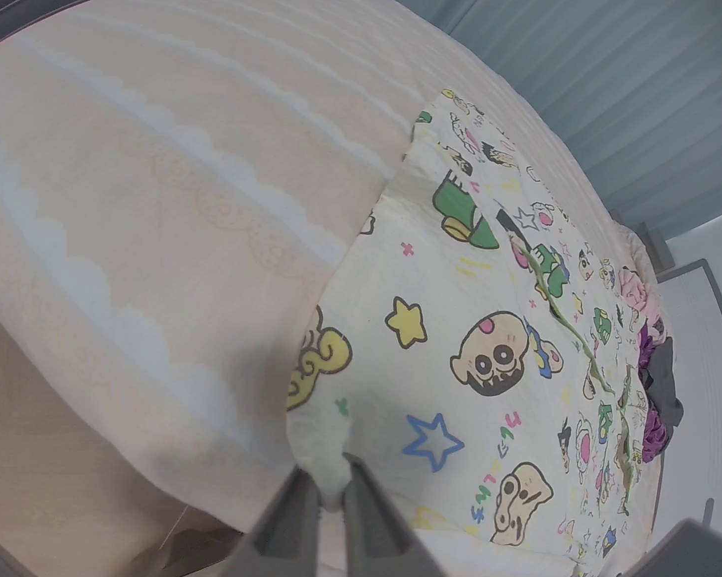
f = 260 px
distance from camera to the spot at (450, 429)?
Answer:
~9 centimetres.
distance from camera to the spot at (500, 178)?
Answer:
~24 centimetres.
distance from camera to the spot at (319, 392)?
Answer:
~8 centimetres.
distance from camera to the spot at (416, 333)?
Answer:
~10 centimetres.
